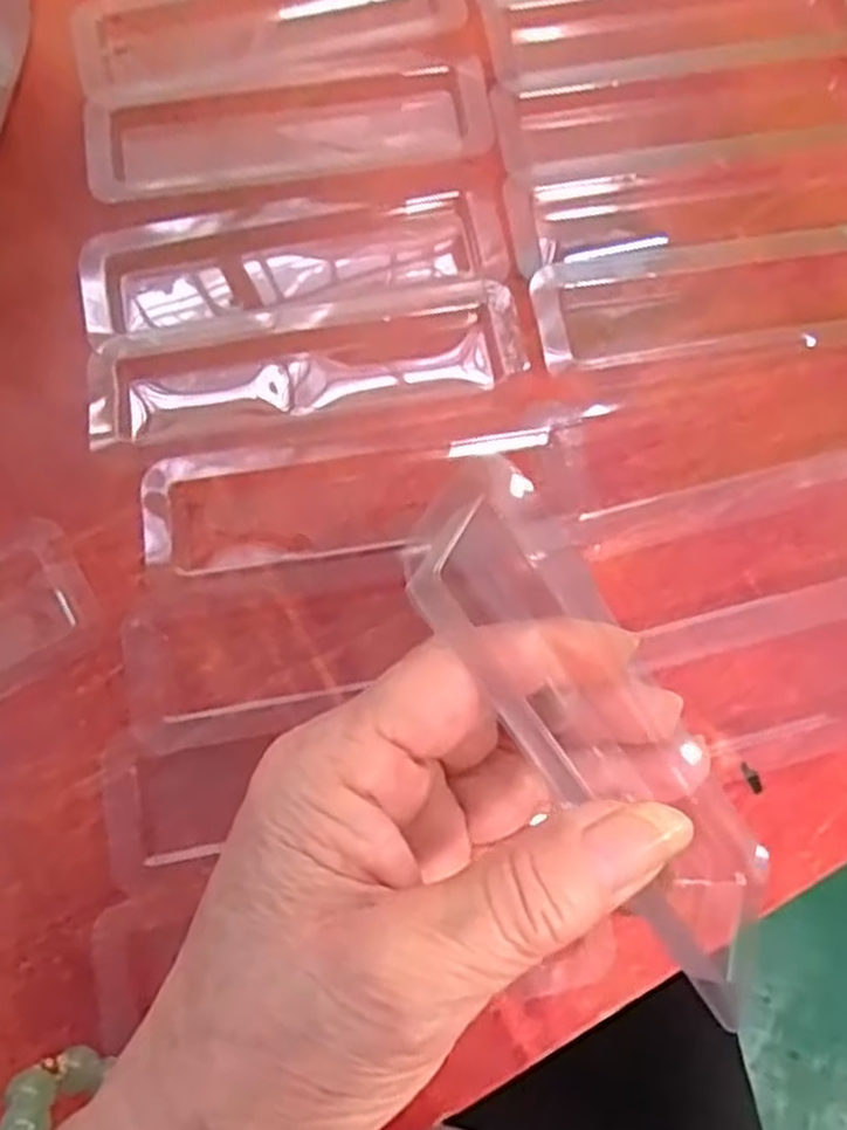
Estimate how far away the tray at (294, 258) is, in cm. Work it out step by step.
Endpoints: (79, 288), (501, 223)
Real size ≈ 14.5 cm
Size in pixels = √((501 − 79)² + (288 − 223)²) = 427 px
Focal length ≈ 880 px
Distance from the camera = focal length × real size / size in pixels = 880 × 14.5 / 427 = 29.9 cm
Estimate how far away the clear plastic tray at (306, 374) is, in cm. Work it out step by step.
Endpoints: (89, 394), (520, 331)
Real size ≈ 14.3 cm
Size in pixels = √((520 − 89)² + (394 − 331)²) = 436 px
Distance from the camera = focal length × real size / size in pixels = 880 × 14.3 / 436 = 28.9 cm
